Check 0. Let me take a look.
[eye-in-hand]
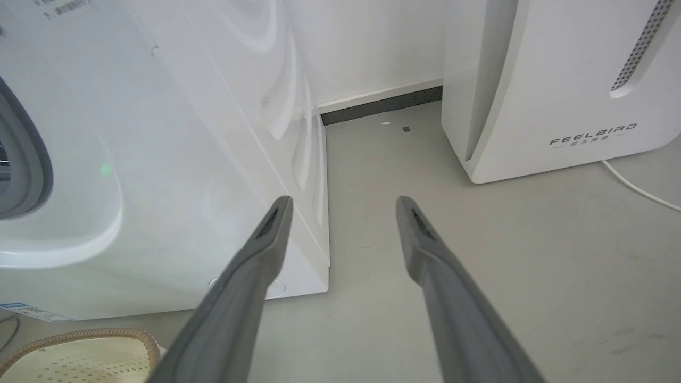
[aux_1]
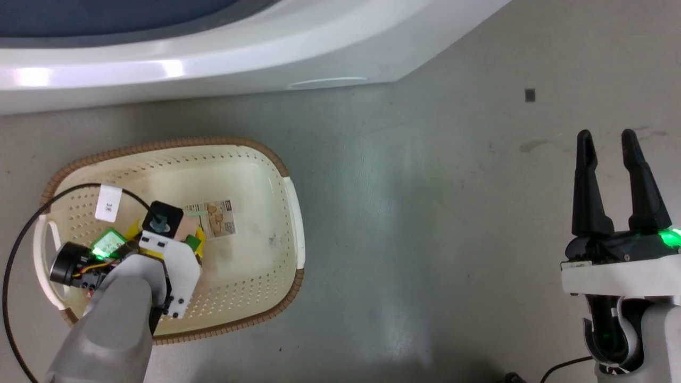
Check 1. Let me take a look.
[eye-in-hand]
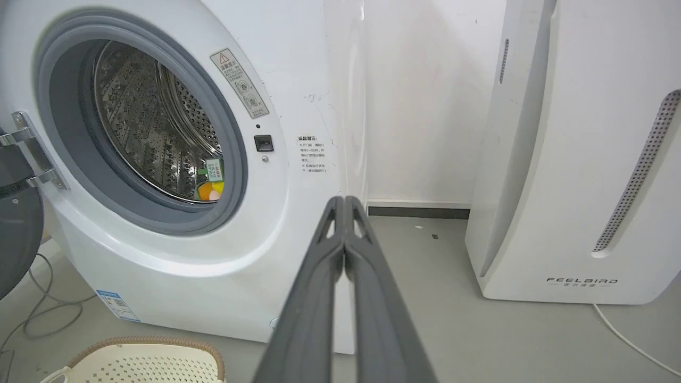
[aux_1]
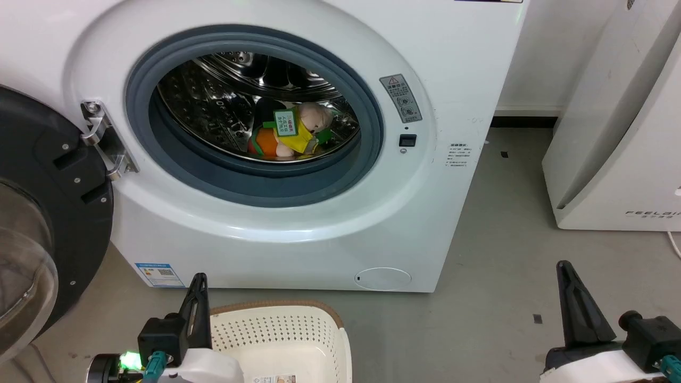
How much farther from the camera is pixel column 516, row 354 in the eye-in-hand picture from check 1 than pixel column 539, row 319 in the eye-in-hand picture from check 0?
0.166 m

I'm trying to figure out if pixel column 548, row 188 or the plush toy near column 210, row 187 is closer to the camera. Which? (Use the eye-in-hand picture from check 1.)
pixel column 548, row 188

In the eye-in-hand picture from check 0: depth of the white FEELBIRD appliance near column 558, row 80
0.338 m

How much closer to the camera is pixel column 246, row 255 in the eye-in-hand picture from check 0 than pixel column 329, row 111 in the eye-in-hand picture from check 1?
0.202 m

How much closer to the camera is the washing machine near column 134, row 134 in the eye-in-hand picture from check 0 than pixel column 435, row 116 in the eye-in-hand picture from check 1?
0.575 m

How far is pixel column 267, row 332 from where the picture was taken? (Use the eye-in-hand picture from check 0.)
0.443 m

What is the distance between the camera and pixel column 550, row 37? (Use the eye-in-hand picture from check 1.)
0.356 m

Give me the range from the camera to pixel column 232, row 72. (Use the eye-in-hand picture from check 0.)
0.235 m

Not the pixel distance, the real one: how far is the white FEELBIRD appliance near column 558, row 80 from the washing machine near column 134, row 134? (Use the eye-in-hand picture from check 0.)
0.476 m

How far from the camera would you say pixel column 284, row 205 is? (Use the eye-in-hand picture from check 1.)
0.378 m

